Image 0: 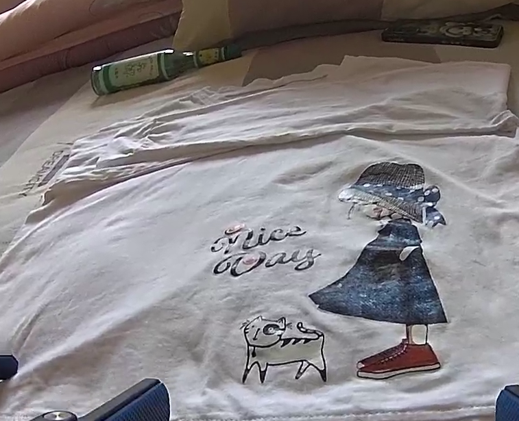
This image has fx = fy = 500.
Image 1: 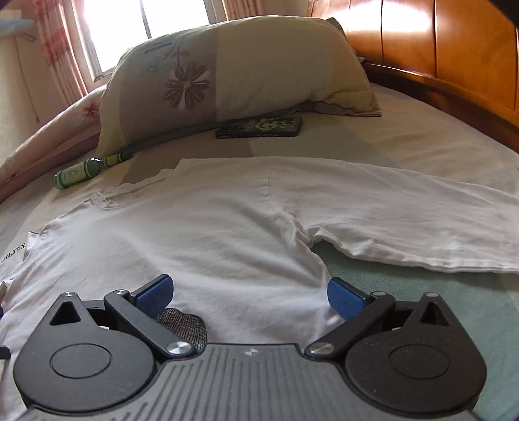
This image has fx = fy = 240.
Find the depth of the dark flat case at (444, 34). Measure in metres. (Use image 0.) 0.623
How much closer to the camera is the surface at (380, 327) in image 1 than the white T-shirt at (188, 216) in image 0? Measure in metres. 0.324
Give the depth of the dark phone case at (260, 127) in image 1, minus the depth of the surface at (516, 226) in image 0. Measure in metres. 0.140
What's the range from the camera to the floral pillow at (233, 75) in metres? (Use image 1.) 0.421
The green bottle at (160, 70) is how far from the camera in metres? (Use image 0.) 0.763
